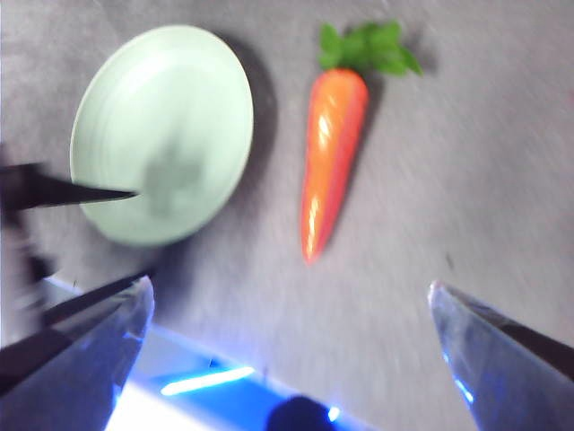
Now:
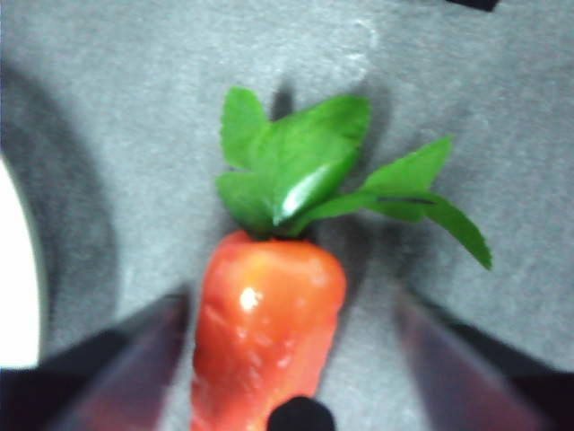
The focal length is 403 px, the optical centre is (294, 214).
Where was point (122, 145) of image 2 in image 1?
[279, 65]
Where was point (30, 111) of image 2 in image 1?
[243, 57]
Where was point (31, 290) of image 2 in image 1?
[248, 113]
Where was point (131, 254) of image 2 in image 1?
[282, 107]
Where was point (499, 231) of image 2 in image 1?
[439, 75]
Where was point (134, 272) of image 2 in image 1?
[284, 114]
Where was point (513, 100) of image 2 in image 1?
[445, 20]
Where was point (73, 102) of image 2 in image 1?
[260, 51]
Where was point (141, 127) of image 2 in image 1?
[287, 56]
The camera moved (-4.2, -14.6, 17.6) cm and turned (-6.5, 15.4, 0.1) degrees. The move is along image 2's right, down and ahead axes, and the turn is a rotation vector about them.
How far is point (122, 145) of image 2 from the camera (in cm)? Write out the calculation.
Match in image 1: (279, 65)
Lens distortion: small
Corrected for the turn = (279, 65) rotated by (6.5, -15.4, -0.1) degrees = (162, 1)
Parallax in y = 1 − 145 = -144 px
Pixels from centre = 1 − 214 = -213 px
Depth = (focal length × move down − pixels from centre × move ahead) ÷ parallax = (403 × (-14.6) − (-213) × 17.6) ÷ (-144) = (-5883.8 − (-3748.8)) ÷ (-144) = -2135 ÷ (-144) = 14.8 cm
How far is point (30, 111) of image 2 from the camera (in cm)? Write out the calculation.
Match in image 1: (243, 57)
Lens distortion: small
Corrected for the turn = (243, 57) rotated by (6.5, -15.4, -0.1) degrees = (119, -13)
Parallax in y = -13 − 111 = -124 px
Pixels from centre = -13 − 214 = -227 px
Depth = (focal length × move down − pixels from centre × move ahead) ÷ parallax = (403 × (-14.6) − (-227) × 17.6) ÷ (-124) = (-5883.8 − (-3995.2)) ÷ (-124) = -1888.6 ÷ (-124) = 15.2 cm
